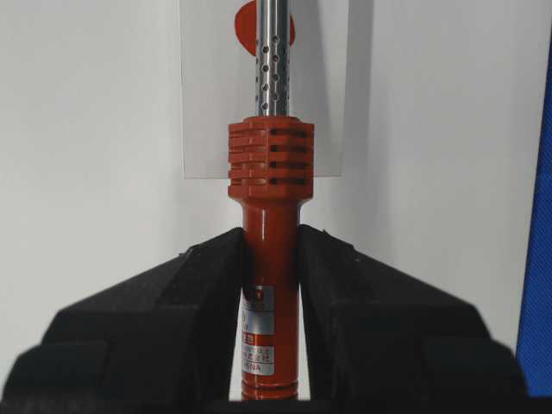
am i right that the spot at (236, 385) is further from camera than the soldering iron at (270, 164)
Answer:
Yes
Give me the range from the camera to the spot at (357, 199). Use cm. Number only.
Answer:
22.5
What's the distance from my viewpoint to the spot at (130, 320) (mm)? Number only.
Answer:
79
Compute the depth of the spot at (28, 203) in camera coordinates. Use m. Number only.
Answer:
0.212
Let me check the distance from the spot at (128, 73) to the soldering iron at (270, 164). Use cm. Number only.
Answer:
8.5
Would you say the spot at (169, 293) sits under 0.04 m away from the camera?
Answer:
No
